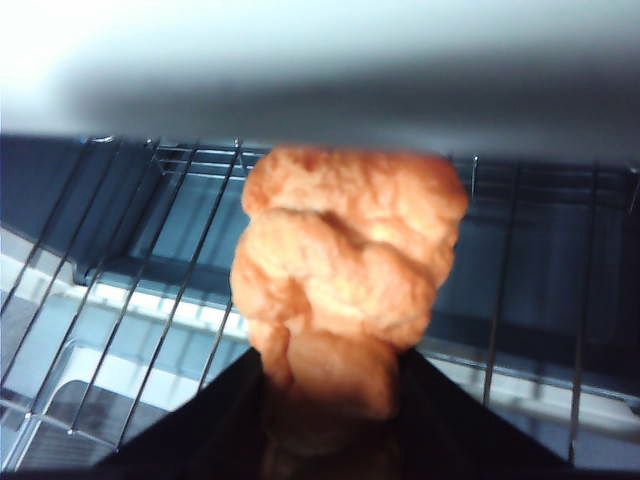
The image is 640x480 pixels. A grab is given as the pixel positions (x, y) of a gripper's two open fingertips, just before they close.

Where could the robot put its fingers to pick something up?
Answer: [[533, 405], [615, 422]]

